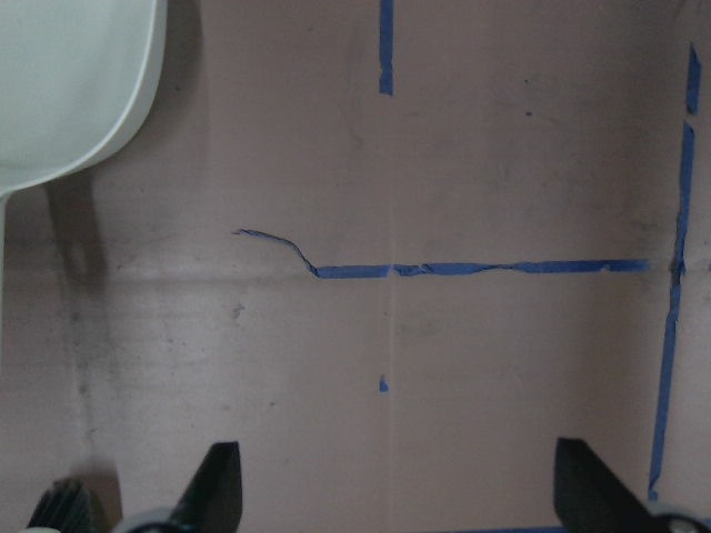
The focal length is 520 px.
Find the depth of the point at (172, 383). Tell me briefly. From where the picture was taken, the point at (172, 383) is about 16.5 inches away.
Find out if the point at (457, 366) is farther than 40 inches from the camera no
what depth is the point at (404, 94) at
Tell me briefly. The point at (404, 94) appears at a camera distance of 15.1 inches.
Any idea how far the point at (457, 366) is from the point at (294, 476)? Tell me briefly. The real-world distance between the point at (457, 366) and the point at (294, 476) is approximately 6.5 inches.
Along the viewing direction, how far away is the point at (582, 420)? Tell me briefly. Looking through the camera, the point at (582, 420) is about 17.3 inches away.
